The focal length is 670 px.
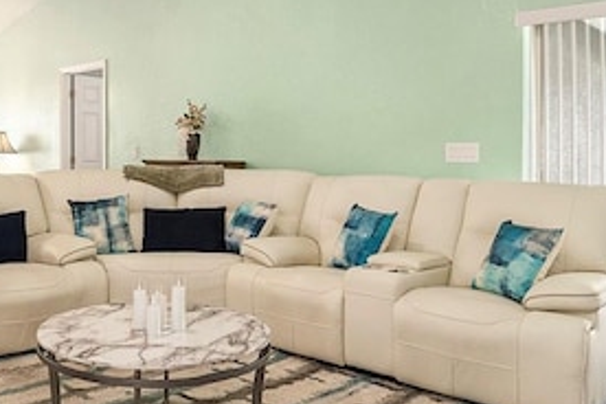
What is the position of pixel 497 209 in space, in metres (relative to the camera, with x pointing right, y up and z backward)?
(1.01, -0.03, -3.82)

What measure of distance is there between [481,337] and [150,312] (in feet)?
4.89

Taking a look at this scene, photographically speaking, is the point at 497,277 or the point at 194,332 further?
the point at 497,277

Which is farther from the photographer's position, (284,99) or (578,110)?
(284,99)

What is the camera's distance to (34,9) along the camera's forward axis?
7.09m

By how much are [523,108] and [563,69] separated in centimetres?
30

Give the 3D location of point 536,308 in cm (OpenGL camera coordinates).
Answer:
(100, -46, -321)

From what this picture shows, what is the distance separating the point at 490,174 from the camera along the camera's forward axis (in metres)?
4.35

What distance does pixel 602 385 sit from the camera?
324cm

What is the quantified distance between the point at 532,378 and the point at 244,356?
1.32 meters

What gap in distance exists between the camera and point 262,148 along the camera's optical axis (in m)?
5.41

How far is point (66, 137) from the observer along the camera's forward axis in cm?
691

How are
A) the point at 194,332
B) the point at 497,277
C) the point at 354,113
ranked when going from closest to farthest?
the point at 194,332, the point at 497,277, the point at 354,113

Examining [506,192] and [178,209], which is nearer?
[506,192]

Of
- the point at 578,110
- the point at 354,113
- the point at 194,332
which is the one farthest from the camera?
the point at 354,113

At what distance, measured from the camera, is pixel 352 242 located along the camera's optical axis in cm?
408

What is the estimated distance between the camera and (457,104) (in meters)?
4.45

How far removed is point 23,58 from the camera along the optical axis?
7331 mm

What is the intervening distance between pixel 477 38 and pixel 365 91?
2.73 ft

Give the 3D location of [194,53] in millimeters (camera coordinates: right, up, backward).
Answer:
(-961, 1303, -5728)

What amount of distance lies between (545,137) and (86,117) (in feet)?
15.6

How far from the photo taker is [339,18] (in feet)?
16.1

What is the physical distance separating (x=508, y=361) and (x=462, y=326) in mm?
230
